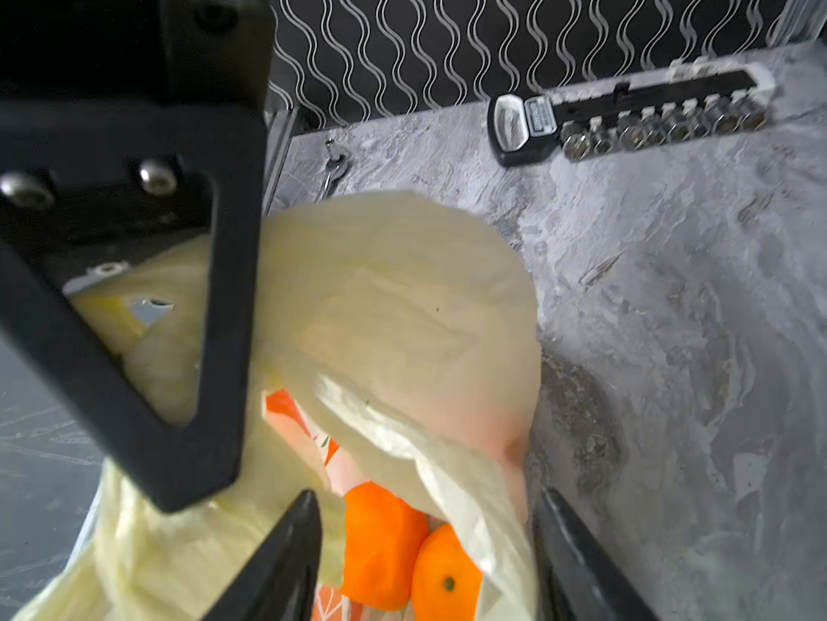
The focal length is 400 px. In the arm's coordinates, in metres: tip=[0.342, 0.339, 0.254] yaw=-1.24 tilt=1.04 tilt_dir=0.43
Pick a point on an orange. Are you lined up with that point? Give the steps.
Orange: at (372, 578)
Going straight down, the gripper lands at: (430, 515)
Error right in the image ≈ -0.070 m
Error up in the image ≈ -0.018 m
Image right, in the arm's axes = (cos(yaw), sin(yaw)) = (cos(-1.24), sin(-1.24)) = (0.325, -0.946)
Image up, in the arm's axes = (-sin(yaw), cos(yaw)) = (0.946, 0.325)
Move = error right × image right + error up × image up = -0.070 × (0.325, -0.946) + (-0.018) × (0.946, 0.325) = (-0.040, 0.060) m
Goal = tip + move = (0.342, 0.339) + (-0.040, 0.060) = (0.302, 0.399) m
Length of the move = √((-0.040)² + 0.060²) = 0.072 m
Lined up (within 0.02 m)? 0.072 ≥ 0.02, so no
